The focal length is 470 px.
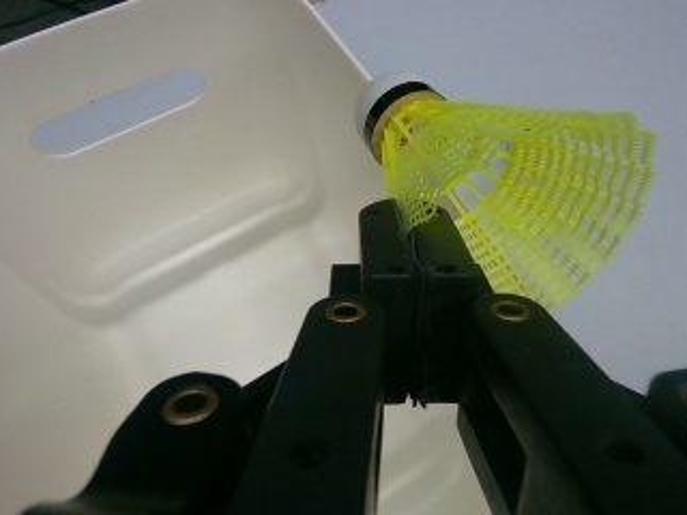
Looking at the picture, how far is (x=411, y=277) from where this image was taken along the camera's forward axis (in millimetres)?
86

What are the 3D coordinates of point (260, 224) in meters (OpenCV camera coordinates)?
(-0.055, -0.022, 0.315)

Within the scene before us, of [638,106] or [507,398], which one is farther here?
[638,106]

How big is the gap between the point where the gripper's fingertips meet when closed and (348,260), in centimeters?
19.8

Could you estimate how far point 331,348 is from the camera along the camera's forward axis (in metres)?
0.071

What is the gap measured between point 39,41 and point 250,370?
18.9cm

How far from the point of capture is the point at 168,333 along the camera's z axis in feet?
0.947

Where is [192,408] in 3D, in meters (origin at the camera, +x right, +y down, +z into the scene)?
(-0.020, 0.020, 0.063)

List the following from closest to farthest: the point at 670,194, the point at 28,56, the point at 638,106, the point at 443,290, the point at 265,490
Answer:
the point at 265,490 < the point at 443,290 < the point at 28,56 < the point at 670,194 < the point at 638,106

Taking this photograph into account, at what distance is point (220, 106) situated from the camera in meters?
0.255

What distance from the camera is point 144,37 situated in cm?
20.8

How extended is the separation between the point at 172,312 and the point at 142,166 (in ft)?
0.294

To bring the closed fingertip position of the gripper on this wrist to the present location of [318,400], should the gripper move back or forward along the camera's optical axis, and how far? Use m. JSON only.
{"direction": "back", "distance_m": 0.047}

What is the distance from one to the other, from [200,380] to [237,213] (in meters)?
0.259

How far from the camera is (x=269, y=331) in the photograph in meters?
0.289

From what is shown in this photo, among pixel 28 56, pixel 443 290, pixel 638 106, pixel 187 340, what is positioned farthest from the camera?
pixel 638 106

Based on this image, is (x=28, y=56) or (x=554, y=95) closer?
(x=28, y=56)

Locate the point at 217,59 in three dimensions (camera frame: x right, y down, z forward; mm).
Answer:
(-61, -98, 232)

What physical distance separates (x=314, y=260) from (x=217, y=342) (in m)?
0.078

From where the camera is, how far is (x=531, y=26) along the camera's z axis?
15.18 inches

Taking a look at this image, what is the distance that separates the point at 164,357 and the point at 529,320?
0.254 metres

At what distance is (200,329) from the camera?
290 mm

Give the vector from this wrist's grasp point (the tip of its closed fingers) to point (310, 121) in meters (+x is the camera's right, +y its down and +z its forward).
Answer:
(-0.029, -0.073, 0.158)

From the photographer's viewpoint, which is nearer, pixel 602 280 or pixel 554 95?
pixel 602 280

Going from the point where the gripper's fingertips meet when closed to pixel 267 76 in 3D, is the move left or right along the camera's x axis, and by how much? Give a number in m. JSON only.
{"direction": "left", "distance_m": 0.050}

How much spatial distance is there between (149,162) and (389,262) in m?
0.216

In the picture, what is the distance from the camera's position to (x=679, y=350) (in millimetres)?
286
